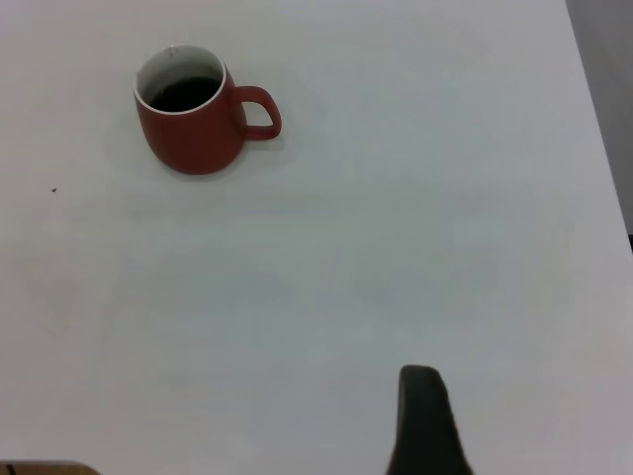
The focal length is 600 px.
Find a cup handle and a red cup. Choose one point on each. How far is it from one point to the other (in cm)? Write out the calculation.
Cup handle: at (255, 94), depth ≈ 56.7 cm
Red cup: at (196, 141), depth ≈ 54.3 cm
Difference across the image ≈ 7.0 cm
Depth difference = 56.7 - 54.3 = 2.4 cm
Total distance = √(difference across the image² + depth difference²) = √(7.0² + 2.4²) = 7.4 cm
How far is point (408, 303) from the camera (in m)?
0.523
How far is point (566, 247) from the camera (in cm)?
55.0
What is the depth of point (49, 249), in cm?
54.7
